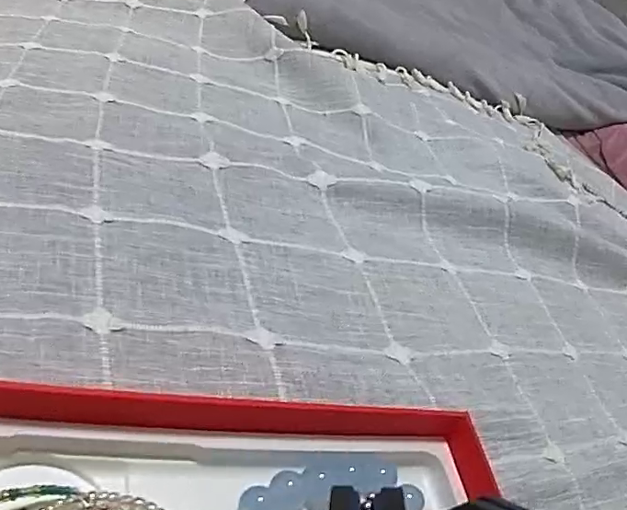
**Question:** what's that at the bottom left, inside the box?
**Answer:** it looks like some beaded jewelry, partly cut off by the edge of the picture.

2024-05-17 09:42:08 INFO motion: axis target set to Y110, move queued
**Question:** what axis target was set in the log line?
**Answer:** Y110

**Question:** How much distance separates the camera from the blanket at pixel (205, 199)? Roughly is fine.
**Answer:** 31 centimeters

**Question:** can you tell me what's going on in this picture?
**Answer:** a red-rimmed box with a white inside holds some beaded items, and it sits on a pale grey cloth with a white grid pattern, with darker grey fabric behind it.

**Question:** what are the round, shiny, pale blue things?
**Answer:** a bunch of beads

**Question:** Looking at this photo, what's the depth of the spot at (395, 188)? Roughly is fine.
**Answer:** 38 centimeters

